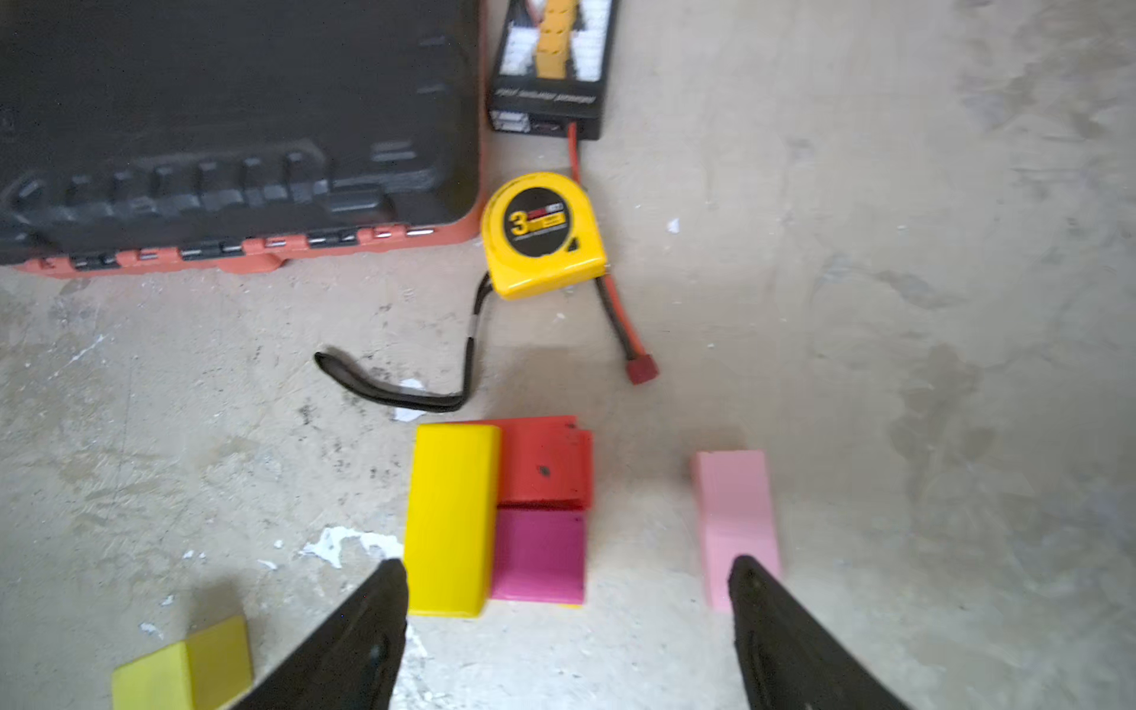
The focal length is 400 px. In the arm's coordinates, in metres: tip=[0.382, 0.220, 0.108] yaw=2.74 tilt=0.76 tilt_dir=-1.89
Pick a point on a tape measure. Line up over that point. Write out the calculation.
Tape measure: at (545, 235)
Spot straight below the gripper: (574, 545)
Gap right in the picture ≈ -0.013 m
Gap up in the picture ≈ 0.129 m
Picture right, in the arm's axes = (cos(yaw), sin(yaw)) = (cos(2.74), sin(2.74)) = (-0.920, 0.391)
Picture up, in the arm's axes = (-sin(yaw), cos(yaw)) = (-0.391, -0.920)
Move = gap right × picture right + gap up × picture up = -0.013 × (-0.920, 0.391) + 0.129 × (-0.391, -0.920) = (-0.038, -0.124) m
New position = tip + move = (0.382, 0.220) + (-0.038, -0.124) = (0.344, 0.096) m
Length of the move = √((-0.038)² + (-0.124)²) = 0.130 m
Already lined up (within 0.02 m)? 0.130 ≥ 0.02, so no
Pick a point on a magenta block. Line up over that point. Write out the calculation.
Magenta block: at (536, 557)
Spot straight below the gripper: (574, 545)
Gap right in the picture ≈ -0.014 m
Gap up in the picture ≈ -0.004 m
Picture right, in the arm's axes = (cos(yaw), sin(yaw)) = (cos(2.74), sin(2.74)) = (-0.920, 0.391)
Picture up, in the arm's axes = (-sin(yaw), cos(yaw)) = (-0.391, -0.920)
Move = gap right × picture right + gap up × picture up = -0.014 × (-0.920, 0.391) + (-0.004) × (-0.391, -0.920) = (0.014, -0.002) m
New position = tip + move = (0.382, 0.220) + (0.014, -0.002) = (0.396, 0.218) m
Length of the move = √(0.014² + (-0.002)²) = 0.014 m
Already lined up (within 0.02 m)? 0.014 < 0.02, so yes
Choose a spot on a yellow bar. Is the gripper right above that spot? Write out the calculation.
Yellow bar: at (451, 516)
Spot straight below the gripper: (574, 545)
Gap right in the picture ≈ -0.041 m
Gap up in the picture ≈ 0.011 m
Picture right, in the arm's axes = (cos(yaw), sin(yaw)) = (cos(2.74), sin(2.74)) = (-0.920, 0.391)
Picture up, in the arm's axes = (-sin(yaw), cos(yaw)) = (-0.391, -0.920)
Move = gap right × picture right + gap up × picture up = -0.041 × (-0.920, 0.391) + 0.011 × (-0.391, -0.920) = (0.033, -0.026) m
New position = tip + move = (0.382, 0.220) + (0.033, -0.026) = (0.415, 0.194) m
Length of the move = √(0.033² + (-0.026)²) = 0.042 m
Lined up (within 0.02 m)? 0.042 ≥ 0.02, so no
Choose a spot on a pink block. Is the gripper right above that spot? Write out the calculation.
Pink block: at (735, 510)
Spot straight below the gripper: (574, 545)
Gap right in the picture ≈ 0.068 m
Gap up in the picture ≈ 0.009 m
Picture right, in the arm's axes = (cos(yaw), sin(yaw)) = (cos(2.74), sin(2.74)) = (-0.920, 0.391)
Picture up, in the arm's axes = (-sin(yaw), cos(yaw)) = (-0.391, -0.920)
Move = gap right × picture right + gap up × picture up = 0.068 × (-0.920, 0.391) + 0.009 × (-0.391, -0.920) = (-0.066, 0.018) m
New position = tip + move = (0.382, 0.220) + (-0.066, 0.018) = (0.316, 0.238) m
Length of the move = √((-0.066)² + 0.018²) = 0.068 m
Lined up (within 0.02 m)? 0.068 ≥ 0.02, so no
